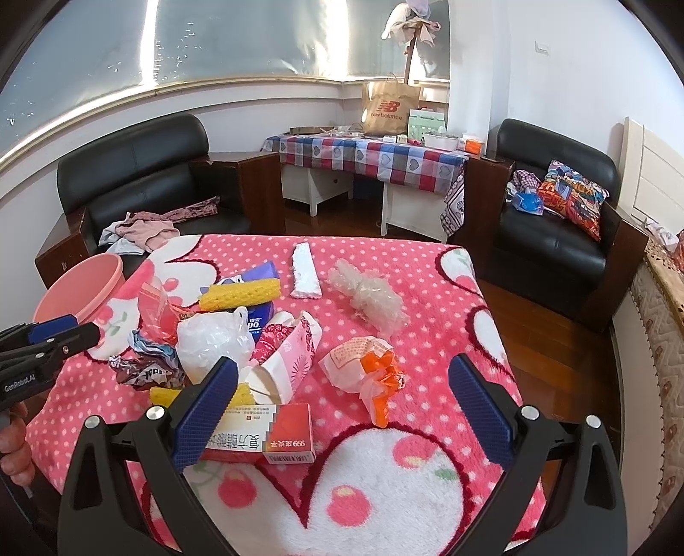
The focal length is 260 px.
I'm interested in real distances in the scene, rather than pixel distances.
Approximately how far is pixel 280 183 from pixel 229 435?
93.0 centimetres

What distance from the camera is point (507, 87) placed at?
1073 millimetres

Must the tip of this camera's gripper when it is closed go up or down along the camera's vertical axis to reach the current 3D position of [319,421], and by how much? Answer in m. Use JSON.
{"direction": "down", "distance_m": 0.075}

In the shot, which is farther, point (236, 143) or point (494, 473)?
point (236, 143)

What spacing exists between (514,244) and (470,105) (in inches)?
39.45

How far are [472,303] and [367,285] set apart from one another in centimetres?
12.8

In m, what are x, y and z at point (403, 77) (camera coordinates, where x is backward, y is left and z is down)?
(-1.438, -0.433, -1.471)

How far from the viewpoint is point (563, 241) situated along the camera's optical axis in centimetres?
77.7

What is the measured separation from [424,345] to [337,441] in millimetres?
130

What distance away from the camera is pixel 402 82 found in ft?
4.65

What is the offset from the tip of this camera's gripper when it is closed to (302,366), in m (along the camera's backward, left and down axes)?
(-0.086, 0.036, 0.036)

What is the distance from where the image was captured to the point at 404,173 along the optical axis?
3.819 ft

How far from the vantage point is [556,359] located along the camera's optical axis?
74.1cm

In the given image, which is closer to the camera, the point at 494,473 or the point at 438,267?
the point at 494,473

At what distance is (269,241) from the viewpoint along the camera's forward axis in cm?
38.6

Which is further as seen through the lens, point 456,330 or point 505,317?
point 505,317

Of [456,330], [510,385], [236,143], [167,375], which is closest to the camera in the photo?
[167,375]

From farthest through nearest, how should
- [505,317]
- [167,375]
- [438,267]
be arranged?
1. [505,317]
2. [438,267]
3. [167,375]

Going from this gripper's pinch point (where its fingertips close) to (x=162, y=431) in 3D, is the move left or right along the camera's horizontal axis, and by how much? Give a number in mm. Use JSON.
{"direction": "left", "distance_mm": 56}

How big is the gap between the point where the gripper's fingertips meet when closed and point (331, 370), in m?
0.08

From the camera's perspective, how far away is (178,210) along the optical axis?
0.91 metres

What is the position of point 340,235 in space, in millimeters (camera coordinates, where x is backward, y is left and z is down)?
(-1511, 17, -271)

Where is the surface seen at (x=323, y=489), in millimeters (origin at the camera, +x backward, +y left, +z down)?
(-142, 14, 145)

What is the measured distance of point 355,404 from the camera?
20.2cm

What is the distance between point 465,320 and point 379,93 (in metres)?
1.64

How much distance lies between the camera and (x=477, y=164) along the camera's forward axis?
0.89 metres

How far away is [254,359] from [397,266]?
0.22m
